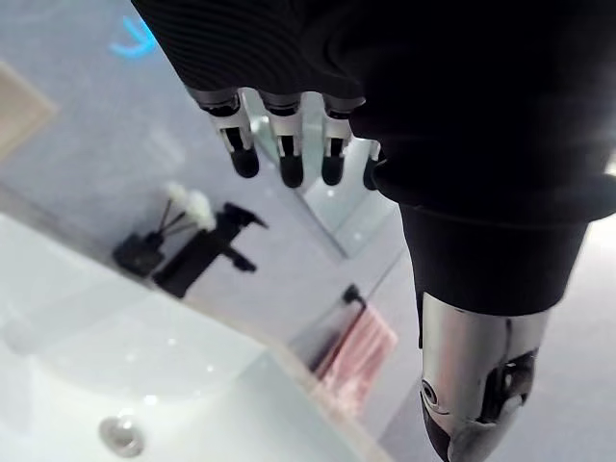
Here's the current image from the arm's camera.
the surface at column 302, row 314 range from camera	84 cm
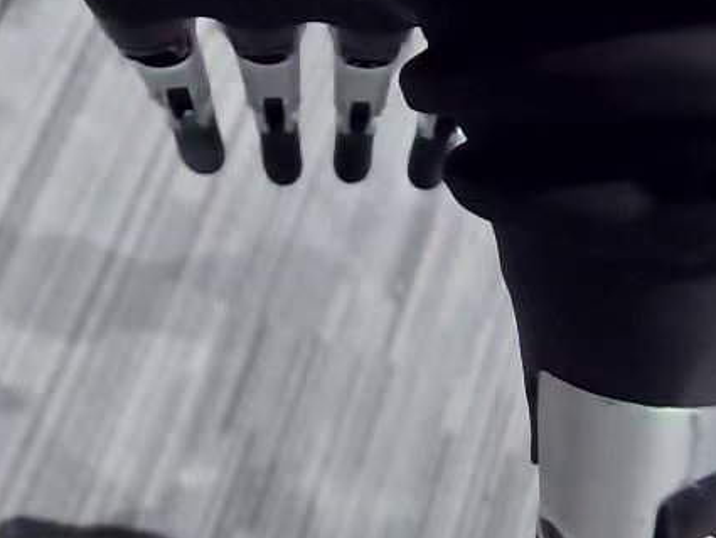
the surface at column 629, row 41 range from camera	6 cm
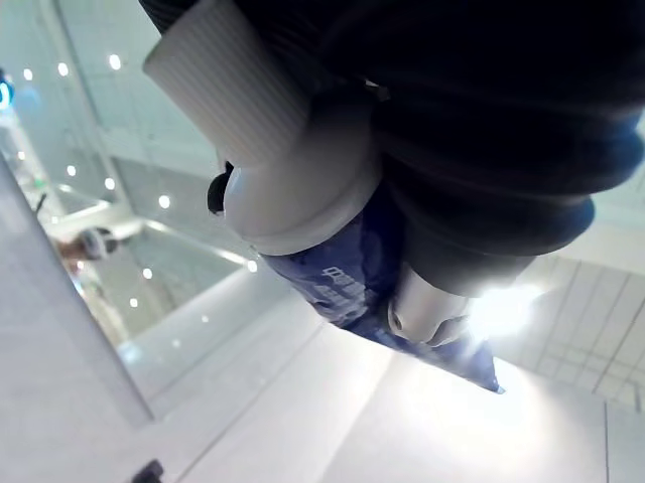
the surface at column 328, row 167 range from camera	8 cm
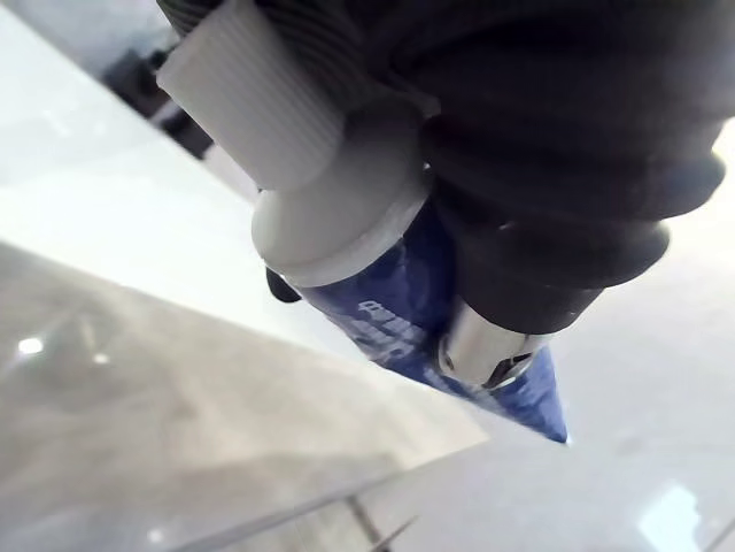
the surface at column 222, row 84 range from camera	6 cm
